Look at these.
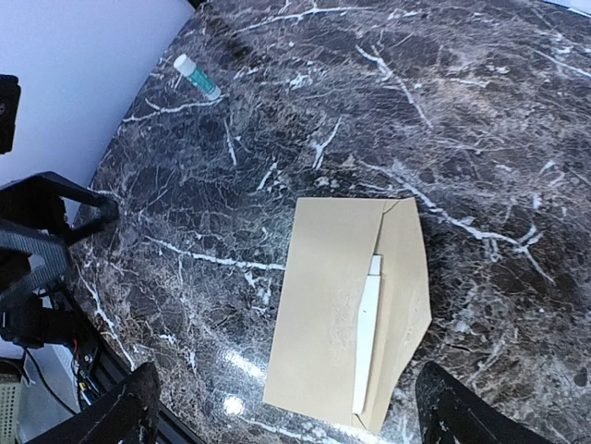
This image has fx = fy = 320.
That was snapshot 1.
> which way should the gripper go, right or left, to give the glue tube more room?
right
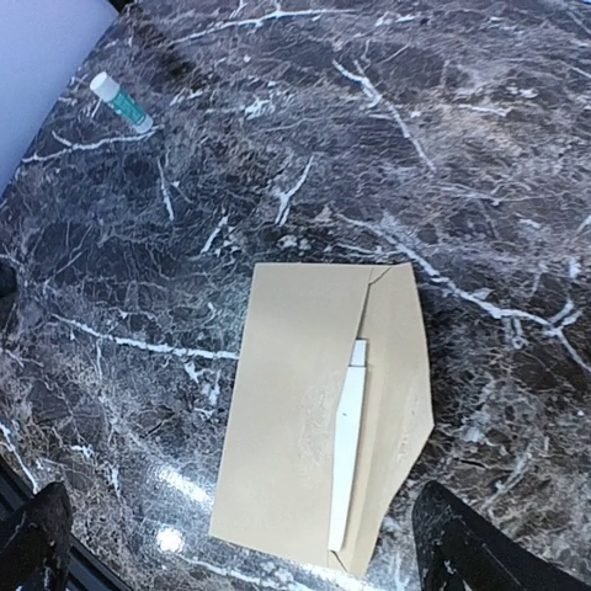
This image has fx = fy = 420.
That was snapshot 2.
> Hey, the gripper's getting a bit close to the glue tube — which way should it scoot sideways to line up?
left
